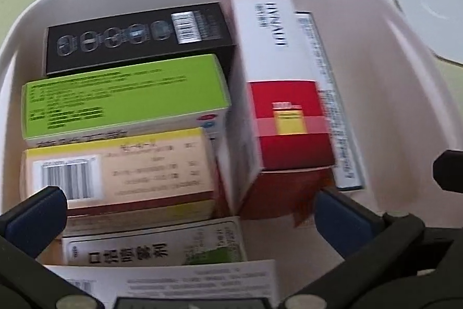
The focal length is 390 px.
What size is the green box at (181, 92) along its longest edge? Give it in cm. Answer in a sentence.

Judging from the image, the green box at (181, 92) is about 12.1 cm long.

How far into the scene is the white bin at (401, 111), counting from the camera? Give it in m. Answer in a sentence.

From the lens, the white bin at (401, 111) is about 0.257 m away.

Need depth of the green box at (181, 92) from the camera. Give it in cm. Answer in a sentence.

The distance between the lens and the green box at (181, 92) is 22.5 cm.

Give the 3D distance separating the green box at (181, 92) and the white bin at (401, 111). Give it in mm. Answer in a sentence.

The white bin at (401, 111) lies at a distance from the green box at (181, 92) of about 162 mm.

